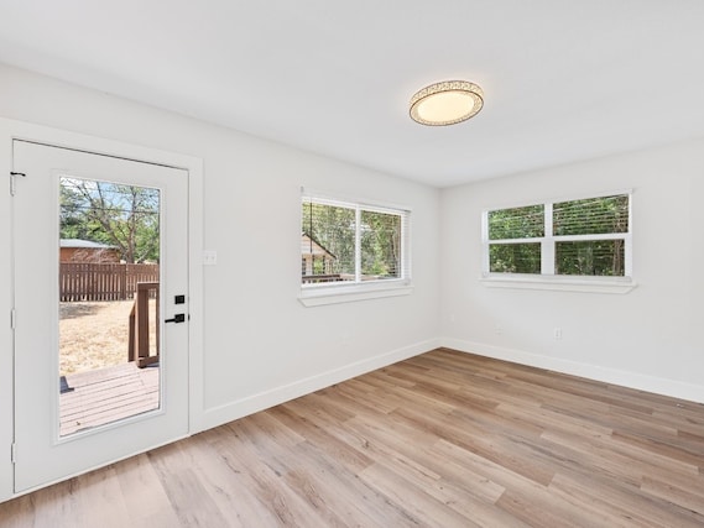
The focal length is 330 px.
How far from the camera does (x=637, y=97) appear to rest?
2.17 meters

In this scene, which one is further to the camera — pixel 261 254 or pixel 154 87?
pixel 261 254

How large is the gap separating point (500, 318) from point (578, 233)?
134 cm

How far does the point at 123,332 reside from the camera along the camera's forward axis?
2183mm

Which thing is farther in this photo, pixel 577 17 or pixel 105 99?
pixel 105 99

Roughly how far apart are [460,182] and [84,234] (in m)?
4.03

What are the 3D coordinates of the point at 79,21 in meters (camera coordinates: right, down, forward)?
(-1.24, -1.10, 1.53)

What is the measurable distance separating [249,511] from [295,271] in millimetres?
1877

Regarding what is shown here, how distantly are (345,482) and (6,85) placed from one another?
292 cm

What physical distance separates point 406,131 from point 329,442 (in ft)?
8.14

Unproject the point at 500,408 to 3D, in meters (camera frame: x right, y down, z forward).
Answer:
(1.29, 1.25, 2.88)

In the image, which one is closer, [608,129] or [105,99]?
[105,99]

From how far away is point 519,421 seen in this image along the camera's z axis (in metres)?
2.65

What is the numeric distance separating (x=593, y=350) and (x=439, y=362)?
163cm

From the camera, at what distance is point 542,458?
7.09ft

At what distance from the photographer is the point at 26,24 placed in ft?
5.06

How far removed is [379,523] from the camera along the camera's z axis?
1.64 meters

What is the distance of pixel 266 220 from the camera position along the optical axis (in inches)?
116

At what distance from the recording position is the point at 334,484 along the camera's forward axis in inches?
76.4

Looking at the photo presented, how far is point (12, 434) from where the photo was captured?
72.8 inches

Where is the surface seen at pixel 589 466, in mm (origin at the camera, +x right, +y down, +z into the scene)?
(1481, 1263, 2064)

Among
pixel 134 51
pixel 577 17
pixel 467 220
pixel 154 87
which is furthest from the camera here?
pixel 467 220

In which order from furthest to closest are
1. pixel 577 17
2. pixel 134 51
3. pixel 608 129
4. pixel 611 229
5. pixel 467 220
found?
pixel 467 220 > pixel 611 229 > pixel 608 129 > pixel 134 51 > pixel 577 17
